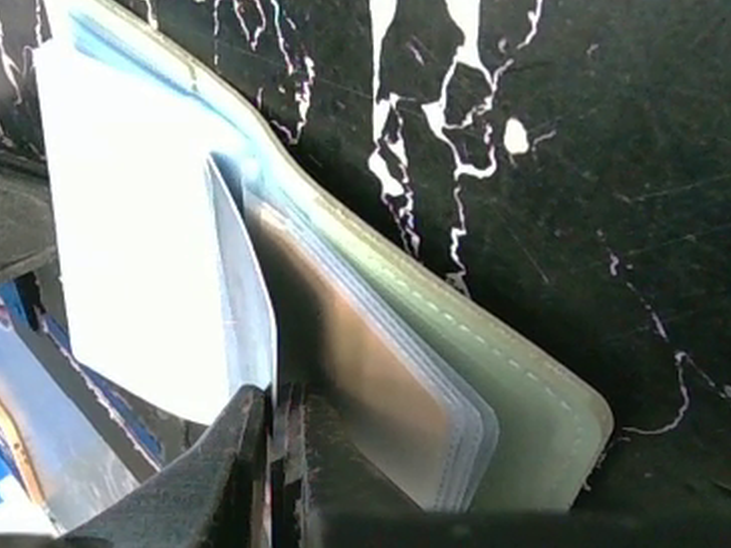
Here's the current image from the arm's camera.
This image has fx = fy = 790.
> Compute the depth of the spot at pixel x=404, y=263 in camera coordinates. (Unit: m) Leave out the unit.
0.125
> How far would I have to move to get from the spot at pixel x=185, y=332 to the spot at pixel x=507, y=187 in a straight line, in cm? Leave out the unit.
10.1
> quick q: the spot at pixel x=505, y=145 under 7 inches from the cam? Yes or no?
yes
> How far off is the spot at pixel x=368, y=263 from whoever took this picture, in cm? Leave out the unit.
12.8
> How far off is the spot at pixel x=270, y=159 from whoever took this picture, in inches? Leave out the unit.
5.5
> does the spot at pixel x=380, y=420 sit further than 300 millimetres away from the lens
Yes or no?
no
